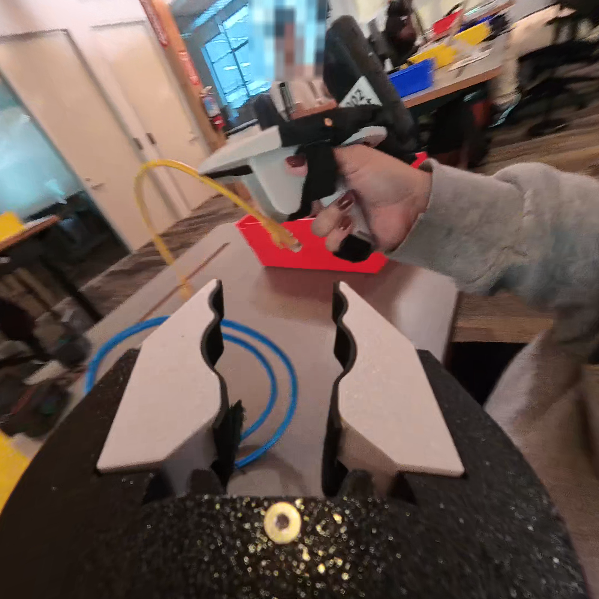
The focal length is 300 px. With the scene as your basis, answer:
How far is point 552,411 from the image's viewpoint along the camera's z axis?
241 millimetres

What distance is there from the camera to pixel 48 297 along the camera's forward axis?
10.877 feet

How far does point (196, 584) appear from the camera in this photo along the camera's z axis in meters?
0.040

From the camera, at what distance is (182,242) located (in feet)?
11.707

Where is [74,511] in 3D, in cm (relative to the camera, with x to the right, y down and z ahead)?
(-4.1, 3.8, 4.9)

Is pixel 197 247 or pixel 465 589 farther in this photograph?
pixel 197 247

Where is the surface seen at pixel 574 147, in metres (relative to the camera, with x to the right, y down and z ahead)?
(1.676, -0.930, 2.049)

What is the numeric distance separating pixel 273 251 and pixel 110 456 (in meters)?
0.533

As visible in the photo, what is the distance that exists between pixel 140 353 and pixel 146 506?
47mm

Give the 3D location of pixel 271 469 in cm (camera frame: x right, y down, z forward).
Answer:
(-2.8, 15.8, 27.1)

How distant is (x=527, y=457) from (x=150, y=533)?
26.6 cm

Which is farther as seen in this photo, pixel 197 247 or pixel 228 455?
pixel 197 247

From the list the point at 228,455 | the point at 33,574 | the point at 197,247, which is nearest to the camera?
the point at 33,574

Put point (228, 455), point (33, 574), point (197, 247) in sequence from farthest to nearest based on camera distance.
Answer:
point (197, 247)
point (228, 455)
point (33, 574)

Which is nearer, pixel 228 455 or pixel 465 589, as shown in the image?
pixel 465 589

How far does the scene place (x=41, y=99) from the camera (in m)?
3.216

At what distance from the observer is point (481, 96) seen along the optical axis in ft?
5.209

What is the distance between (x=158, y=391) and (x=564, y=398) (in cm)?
29.9

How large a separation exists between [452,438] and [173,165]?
0.815ft

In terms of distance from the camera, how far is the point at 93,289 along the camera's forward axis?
336.4cm

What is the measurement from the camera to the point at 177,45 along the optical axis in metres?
3.128

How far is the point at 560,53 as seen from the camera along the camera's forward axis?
2.427 meters

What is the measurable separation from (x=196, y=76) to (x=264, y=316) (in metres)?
3.869
